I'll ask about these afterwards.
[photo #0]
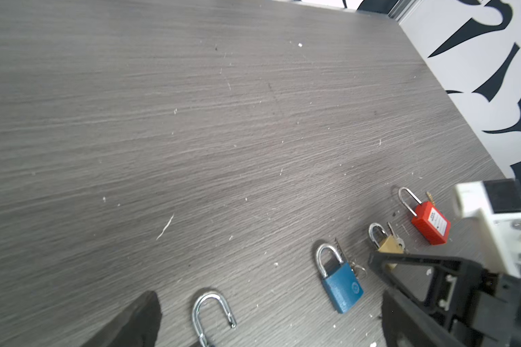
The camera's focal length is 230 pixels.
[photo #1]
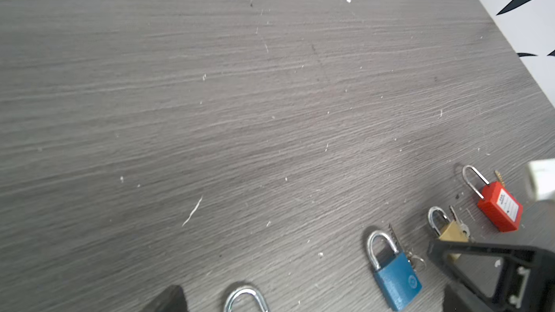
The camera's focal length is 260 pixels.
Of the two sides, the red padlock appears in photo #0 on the right.
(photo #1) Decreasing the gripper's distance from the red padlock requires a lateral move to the right.
